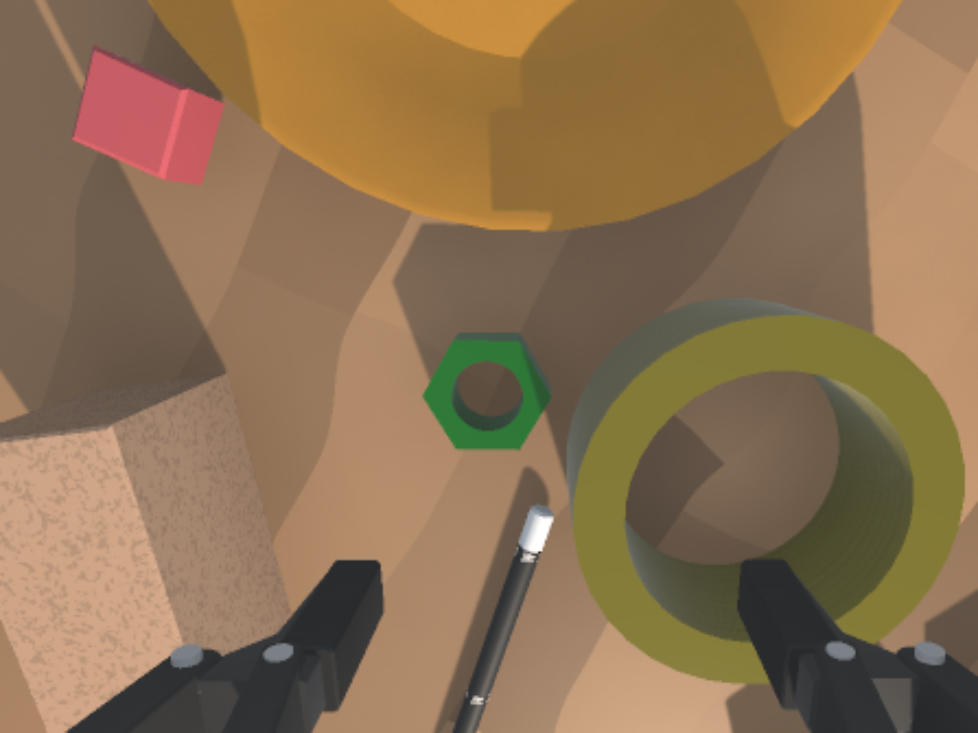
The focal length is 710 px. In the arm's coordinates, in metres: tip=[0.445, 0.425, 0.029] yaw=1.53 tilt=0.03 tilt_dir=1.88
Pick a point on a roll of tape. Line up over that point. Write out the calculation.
Roll of tape: pixel (843, 545)
Where the gripper would land: (554, 472)
Error right in the picture: about 0.088 m
Error up in the picture: about -0.016 m
Picture right, in the arm's axes = (cos(yaw), sin(yaw)) = (cos(1.53), sin(1.53)) = (0.041, 0.999)
Picture up, in the arm's axes = (-sin(yaw), cos(yaw)) = (-0.999, 0.041)
Move = error right * picture right + error up * picture up = 0.088 * (0.041, 0.999) + (-0.016) * (-0.999, 0.041) = (0.020, 0.087) m
New position = tip + move = (0.445, 0.425) + (0.020, 0.087) = (0.465, 0.512) m
Length of the move = sqrt(0.020^2 + 0.087^2) = 0.089 m
Lined up already (within 0.02 m)? 0.089 >= 0.02, so no
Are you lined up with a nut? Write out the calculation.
Nut: pixel (478, 425)
Where the gripper would land: (554, 472)
Error right in the picture: about -0.023 m
Error up in the picture: about 0.019 m
Picture right, in the arm's axes = (cos(yaw), sin(yaw)) = (cos(1.53), sin(1.53)) = (0.041, 0.999)
Picture up, in the arm's axes = (-sin(yaw), cos(yaw)) = (-0.999, 0.041)
Move = error right * picture right + error up * picture up = -0.023 * (0.041, 0.999) + 0.019 * (-0.999, 0.041) = (-0.020, -0.022) m
New position = tip + move = (0.445, 0.425) + (-0.020, -0.022) = (0.425, 0.403) m
Length of the move = sqrt((-0.020)^2 + (-0.022)^2) = 0.030 m
Lined up (within 0.02 m)? 0.030 >= 0.02, so no
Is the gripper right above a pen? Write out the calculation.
Pen: pixel (486, 668)
Where the gripper would land: (554, 472)
Error right in the picture: about -0.023 m
Error up in the picture: about -0.068 m
Picture right, in the arm's axes = (cos(yaw), sin(yaw)) = (cos(1.53), sin(1.53)) = (0.041, 0.999)
Picture up, in the arm's axes = (-sin(yaw), cos(yaw)) = (-0.999, 0.041)
Move = error right * picture right + error up * picture up = -0.023 * (0.041, 0.999) + (-0.068) * (-0.999, 0.041) = (0.067, -0.026) m
New position = tip + move = (0.445, 0.425) + (0.067, -0.026) = (0.512, 0.399) m
Length of the move = sqrt(0.067^2 + (-0.026)^2) = 0.072 m
Lined up (within 0.02 m)? 0.072 >= 0.02, so no
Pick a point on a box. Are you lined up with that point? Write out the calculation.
Box: pixel (117, 537)
Where the gripper would land: (554, 472)
Error right in the picture: about -0.101 m
Error up in the picture: about 0.006 m (measured in the arm's xy plane; from this camera angle, the point appears below the landing spot)
Picture right, in the arm's axes = (cos(yaw), sin(yaw)) = (cos(1.53), sin(1.53)) = (0.041, 0.999)
Picture up, in the arm's axes = (-sin(yaw), cos(yaw)) = (-0.999, 0.041)
Move = error right * picture right + error up * picture up = -0.101 * (0.041, 0.999) + 0.006 * (-0.999, 0.041) = (-0.010, -0.101) m
New position = tip + move = (0.445, 0.425) + (-0.010, -0.101) = (0.435, 0.324) m
Length of the move = sqrt((-0.010)^2 + (-0.101)^2) = 0.101 m
Lined up (within 0.02 m)? 0.101 >= 0.02, so no
